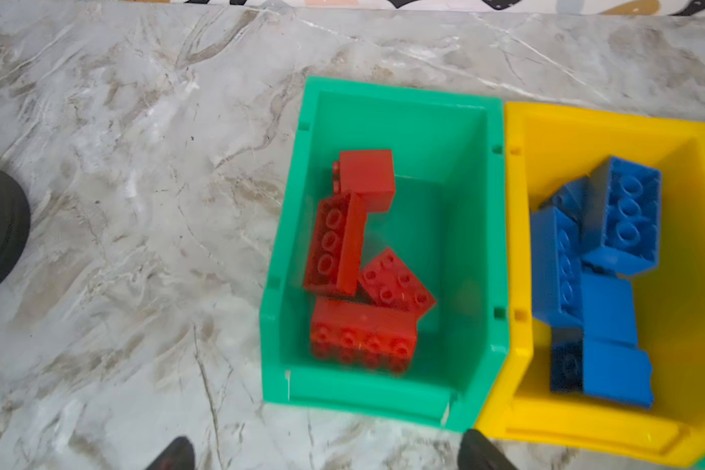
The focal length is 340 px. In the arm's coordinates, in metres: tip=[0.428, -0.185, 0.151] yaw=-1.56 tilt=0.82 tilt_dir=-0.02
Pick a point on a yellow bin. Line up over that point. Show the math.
Yellow bin: at (701, 332)
Going straight down, the gripper lands at: (320, 415)
Error right in the image ≈ 0.205 m
Error up in the image ≈ 0.043 m
Image right, in the arm's axes = (cos(yaw), sin(yaw)) = (cos(-1.56), sin(-1.56)) = (0.011, -1.000)
Image up, in the arm's axes = (-sin(yaw), cos(yaw)) = (1.000, 0.011)
Move = error right * image right + error up * image up = 0.205 * (0.011, -1.000) + 0.043 * (1.000, 0.011) = (0.045, -0.205) m
New position = tip + move = (0.428, -0.185) + (0.045, -0.205) = (0.473, -0.390) m
Distance to move = sqrt(0.045^2 + (-0.205)^2) = 0.210 m
Lined up before the move (within 0.02 m)? 0.210 >= 0.02, so no
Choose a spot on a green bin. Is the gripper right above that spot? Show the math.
Green bin: at (442, 226)
Going straight down, the gripper lands at: (320, 415)
Error right in the image ≈ 0.093 m
Error up in the image ≈ 0.126 m
Image right, in the arm's axes = (cos(yaw), sin(yaw)) = (cos(-1.56), sin(-1.56)) = (0.011, -1.000)
Image up, in the arm's axes = (-sin(yaw), cos(yaw)) = (1.000, 0.011)
Move = error right * image right + error up * image up = 0.093 * (0.011, -1.000) + 0.126 * (1.000, 0.011) = (0.127, -0.092) m
New position = tip + move = (0.428, -0.185) + (0.127, -0.092) = (0.555, -0.277) m
Distance to move = sqrt(0.127^2 + (-0.092)^2) = 0.157 m
Lined up (within 0.02 m)? 0.157 >= 0.02, so no
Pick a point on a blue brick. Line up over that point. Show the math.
Blue brick: at (620, 221)
Going straight down, the gripper lands at: (320, 415)
Error right in the image ≈ 0.179 m
Error up in the image ≈ 0.104 m
Image right, in the arm's axes = (cos(yaw), sin(yaw)) = (cos(-1.56), sin(-1.56)) = (0.011, -1.000)
Image up, in the arm's axes = (-sin(yaw), cos(yaw)) = (1.000, 0.011)
Move = error right * image right + error up * image up = 0.179 * (0.011, -1.000) + 0.104 * (1.000, 0.011) = (0.106, -0.178) m
New position = tip + move = (0.428, -0.185) + (0.106, -0.178) = (0.534, -0.363) m
Distance to move = sqrt(0.106^2 + (-0.178)^2) = 0.207 m
Lined up before the move (within 0.02 m)? 0.207 >= 0.02, so no
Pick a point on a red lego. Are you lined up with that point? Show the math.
Red lego: at (364, 168)
Going straight down, the gripper lands at: (320, 415)
Error right in the image ≈ 0.030 m
Error up in the image ≈ 0.153 m
Image right, in the arm's axes = (cos(yaw), sin(yaw)) = (cos(-1.56), sin(-1.56)) = (0.011, -1.000)
Image up, in the arm's axes = (-sin(yaw), cos(yaw)) = (1.000, 0.011)
Move = error right * image right + error up * image up = 0.030 * (0.011, -1.000) + 0.153 * (1.000, 0.011) = (0.153, -0.028) m
New position = tip + move = (0.428, -0.185) + (0.153, -0.028) = (0.581, -0.213) m
Distance to move = sqrt(0.153^2 + (-0.028)^2) = 0.156 m
Lined up (within 0.02 m)? 0.156 >= 0.02, so no
